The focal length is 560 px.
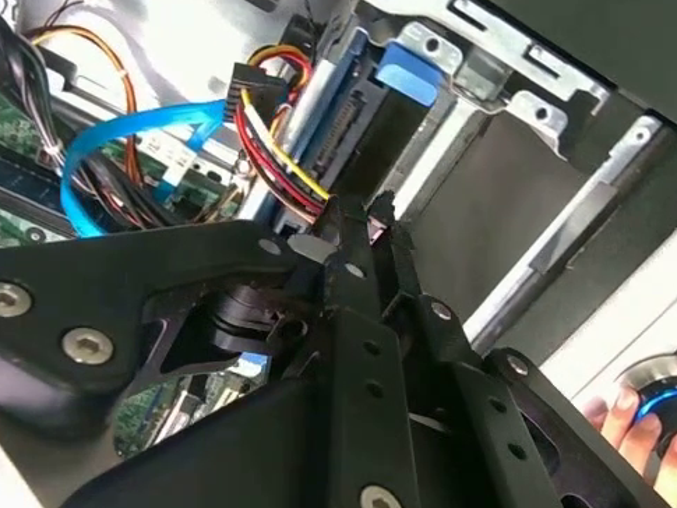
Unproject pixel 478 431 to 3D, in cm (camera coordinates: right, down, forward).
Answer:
(2.1, 2.7, 8.4)

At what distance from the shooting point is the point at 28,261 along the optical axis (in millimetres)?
75

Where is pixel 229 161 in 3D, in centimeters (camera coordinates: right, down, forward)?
(-6.3, -5.4, 32.3)

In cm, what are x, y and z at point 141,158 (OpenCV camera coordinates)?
(-10.9, -5.3, 30.6)

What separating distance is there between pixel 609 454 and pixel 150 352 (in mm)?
84

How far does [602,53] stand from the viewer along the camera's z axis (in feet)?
0.430

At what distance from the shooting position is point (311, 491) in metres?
0.065

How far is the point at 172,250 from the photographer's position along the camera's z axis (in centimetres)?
9.5

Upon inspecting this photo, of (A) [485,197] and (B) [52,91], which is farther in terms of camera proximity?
(B) [52,91]

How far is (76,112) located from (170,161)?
0.279ft

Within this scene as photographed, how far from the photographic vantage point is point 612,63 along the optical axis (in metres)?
0.132

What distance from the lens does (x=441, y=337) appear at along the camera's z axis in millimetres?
117

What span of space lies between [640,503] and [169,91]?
291 millimetres

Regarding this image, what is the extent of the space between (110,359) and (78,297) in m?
0.012

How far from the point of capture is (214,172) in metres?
0.324

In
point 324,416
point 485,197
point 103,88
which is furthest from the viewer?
point 103,88

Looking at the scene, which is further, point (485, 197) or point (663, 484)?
point (663, 484)

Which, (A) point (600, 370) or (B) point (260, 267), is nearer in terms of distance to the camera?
(B) point (260, 267)

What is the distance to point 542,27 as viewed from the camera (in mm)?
128

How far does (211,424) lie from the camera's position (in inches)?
2.80

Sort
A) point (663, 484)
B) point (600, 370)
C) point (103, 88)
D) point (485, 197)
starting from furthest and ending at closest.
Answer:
point (600, 370) > point (663, 484) > point (103, 88) > point (485, 197)

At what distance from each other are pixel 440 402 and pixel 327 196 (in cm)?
8.0
